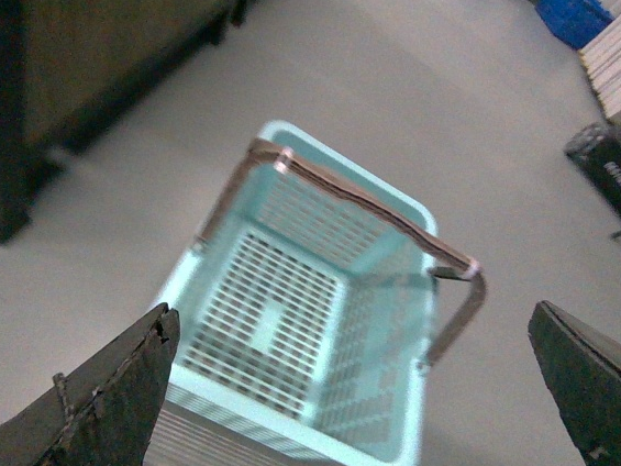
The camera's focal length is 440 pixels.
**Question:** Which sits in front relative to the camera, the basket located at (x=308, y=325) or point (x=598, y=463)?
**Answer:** Point (x=598, y=463).

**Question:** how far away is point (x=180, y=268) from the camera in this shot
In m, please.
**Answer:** 0.429 m.

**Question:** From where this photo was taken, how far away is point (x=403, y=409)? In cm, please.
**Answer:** 46.6 cm.

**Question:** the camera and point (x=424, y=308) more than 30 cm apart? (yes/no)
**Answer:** Yes.

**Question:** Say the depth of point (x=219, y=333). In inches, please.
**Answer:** 24.7 in.

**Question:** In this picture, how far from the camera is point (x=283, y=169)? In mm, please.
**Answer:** 401 mm.

